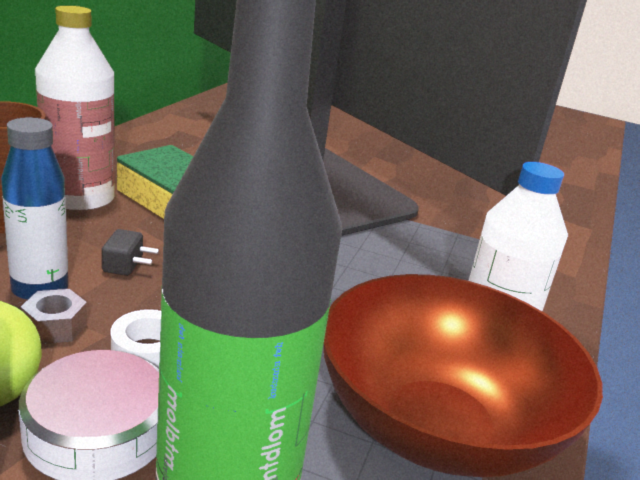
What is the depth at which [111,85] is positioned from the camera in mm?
653

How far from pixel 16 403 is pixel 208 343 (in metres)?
0.22

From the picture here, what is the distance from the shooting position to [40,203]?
1.659 feet

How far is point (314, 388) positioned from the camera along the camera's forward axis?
33.1 centimetres

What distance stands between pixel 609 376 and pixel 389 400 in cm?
176.4

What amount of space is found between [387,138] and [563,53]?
491 millimetres

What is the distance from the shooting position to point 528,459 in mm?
384

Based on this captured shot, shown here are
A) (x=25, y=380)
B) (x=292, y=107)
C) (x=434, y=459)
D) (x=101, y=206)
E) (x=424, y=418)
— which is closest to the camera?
(x=292, y=107)

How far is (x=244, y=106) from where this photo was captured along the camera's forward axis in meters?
0.26

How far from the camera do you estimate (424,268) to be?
2.191ft

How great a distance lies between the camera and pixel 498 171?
22.55 inches

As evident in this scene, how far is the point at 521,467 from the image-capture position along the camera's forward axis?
1.286ft

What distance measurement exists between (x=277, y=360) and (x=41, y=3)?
0.85 metres

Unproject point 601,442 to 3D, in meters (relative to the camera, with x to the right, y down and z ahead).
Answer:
(0.715, 0.514, 1.777)

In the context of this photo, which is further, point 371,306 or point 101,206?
point 101,206

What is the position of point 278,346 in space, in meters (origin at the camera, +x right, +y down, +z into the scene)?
(-0.017, 0.044, 0.290)

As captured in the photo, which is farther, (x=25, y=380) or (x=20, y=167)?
(x=20, y=167)
